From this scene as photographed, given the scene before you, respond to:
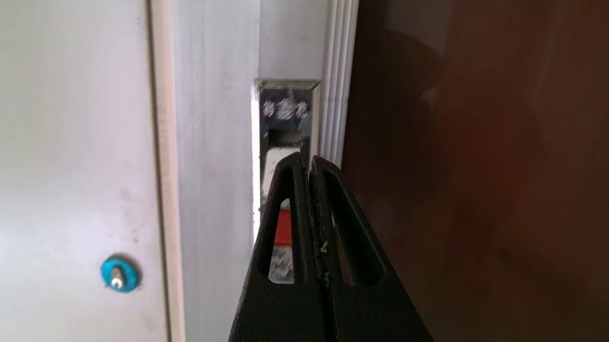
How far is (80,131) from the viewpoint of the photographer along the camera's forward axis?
444mm

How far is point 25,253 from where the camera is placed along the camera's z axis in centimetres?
50.2

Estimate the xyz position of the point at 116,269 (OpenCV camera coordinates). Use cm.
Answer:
(-24.1, 12.7, 48.4)

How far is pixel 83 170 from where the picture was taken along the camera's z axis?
1.503ft

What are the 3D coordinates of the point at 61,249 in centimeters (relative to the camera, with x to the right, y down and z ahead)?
(-32.2, 10.5, 49.3)

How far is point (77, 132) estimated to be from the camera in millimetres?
445

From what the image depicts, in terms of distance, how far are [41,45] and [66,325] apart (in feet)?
1.24

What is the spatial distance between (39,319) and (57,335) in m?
0.03

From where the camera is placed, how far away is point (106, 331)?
51.9 cm

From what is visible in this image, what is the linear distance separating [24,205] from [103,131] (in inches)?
6.52

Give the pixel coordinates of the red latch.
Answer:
(283, 228)

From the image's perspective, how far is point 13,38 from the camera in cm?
42.2

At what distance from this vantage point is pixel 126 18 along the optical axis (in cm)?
40.4

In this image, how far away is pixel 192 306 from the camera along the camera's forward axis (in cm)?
21.0

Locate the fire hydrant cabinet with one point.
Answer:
(289, 31)

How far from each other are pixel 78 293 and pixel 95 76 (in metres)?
0.29
